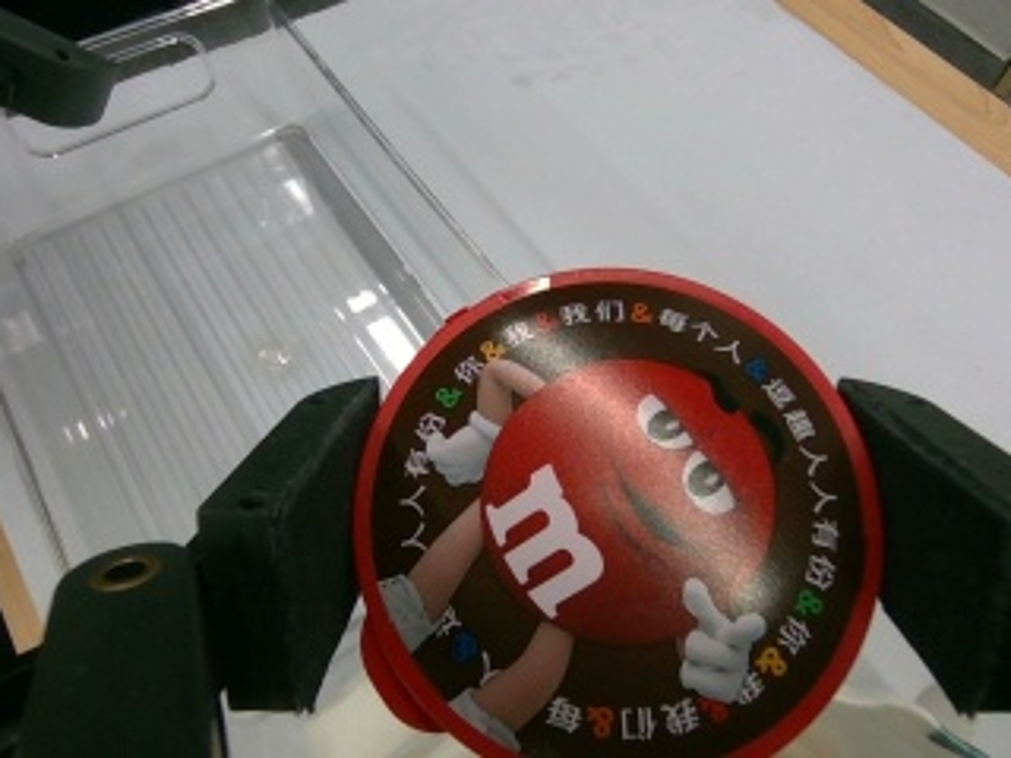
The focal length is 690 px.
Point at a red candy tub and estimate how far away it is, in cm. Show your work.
Location: (614, 522)
Edge pixels: (358, 511), (876, 511)
Size in the image = 876 - 358 = 518 px
Real size ~ 5.6 cm
Depth = focal length * real size / size in the image = 690 * 5.6 / 518 = 7.5 cm
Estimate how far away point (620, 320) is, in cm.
7.8
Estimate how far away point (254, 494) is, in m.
0.062
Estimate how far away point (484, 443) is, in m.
0.074
